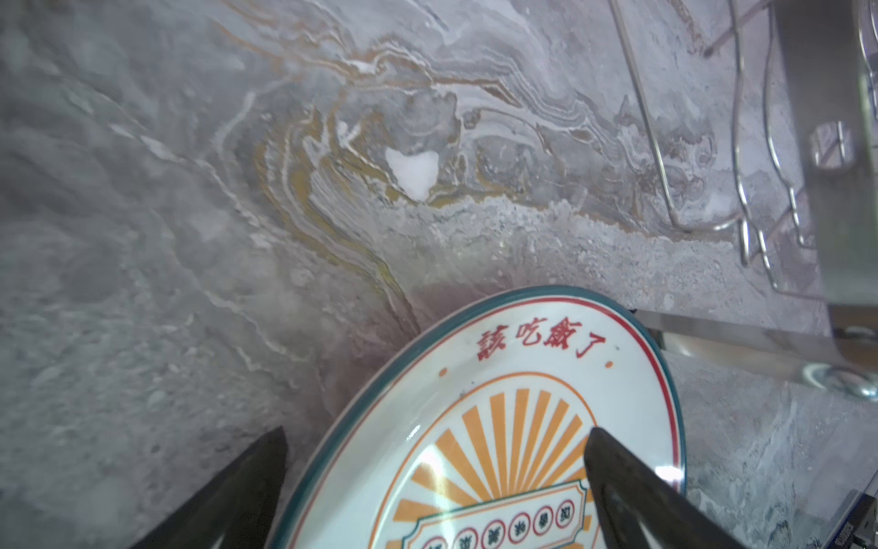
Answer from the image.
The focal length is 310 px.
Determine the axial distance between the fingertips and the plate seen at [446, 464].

0.5 in

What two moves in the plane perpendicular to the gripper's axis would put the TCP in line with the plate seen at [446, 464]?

0.2 in to the right; 1.1 in down

